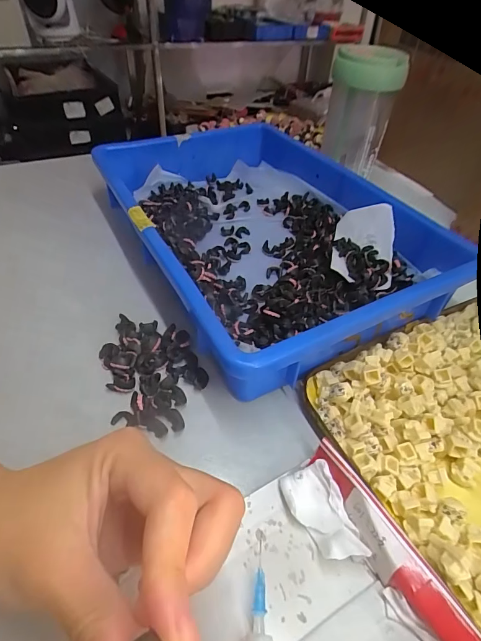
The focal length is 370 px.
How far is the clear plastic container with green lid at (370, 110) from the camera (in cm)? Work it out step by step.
Edges: (379, 45), (335, 161)
Physical size ~ 15.2 cm
Apparent size = sqrt((379 - 335)**2 + (161 - 45)**2) = 124 px
Distance = focal length * physical size / apparent size = 370 * 15.2 / 124 = 45.4 cm
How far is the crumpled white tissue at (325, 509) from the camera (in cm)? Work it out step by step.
Edges: (314, 461), (363, 560)
Physical size ~ 6.3 cm
Apparent size = sqrt((363 - 314)**2 + (560 - 461)**2) = 110 px
Distance = focal length * physical size / apparent size = 370 * 6.3 / 110 = 21.2 cm
